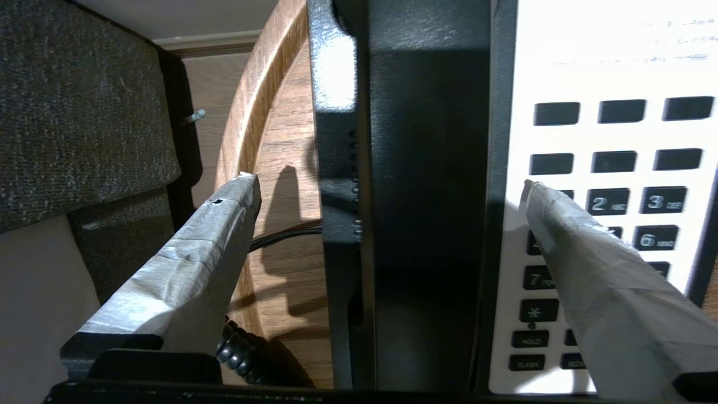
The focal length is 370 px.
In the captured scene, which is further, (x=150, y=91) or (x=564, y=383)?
(x=150, y=91)

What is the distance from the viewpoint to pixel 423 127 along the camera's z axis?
0.11 meters

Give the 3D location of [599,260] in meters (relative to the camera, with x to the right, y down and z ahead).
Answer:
(0.051, 0.011, 0.076)

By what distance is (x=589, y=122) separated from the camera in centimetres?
12.9

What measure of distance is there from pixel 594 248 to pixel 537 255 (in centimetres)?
6.7

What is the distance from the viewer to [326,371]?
7.67 inches

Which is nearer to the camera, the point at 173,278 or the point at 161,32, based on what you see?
the point at 173,278

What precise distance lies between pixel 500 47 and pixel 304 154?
9.6cm

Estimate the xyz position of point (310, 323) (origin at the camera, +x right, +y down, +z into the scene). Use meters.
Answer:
(-0.026, 0.061, 0.190)

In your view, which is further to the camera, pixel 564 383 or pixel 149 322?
pixel 564 383

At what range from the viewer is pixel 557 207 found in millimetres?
94

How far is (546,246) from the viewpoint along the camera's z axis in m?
0.10

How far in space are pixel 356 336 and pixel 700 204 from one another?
0.14 metres

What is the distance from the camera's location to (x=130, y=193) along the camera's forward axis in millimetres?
538

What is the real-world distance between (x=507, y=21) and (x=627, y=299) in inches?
3.90

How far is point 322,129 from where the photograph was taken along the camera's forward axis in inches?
5.16

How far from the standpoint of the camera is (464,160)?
0.12m
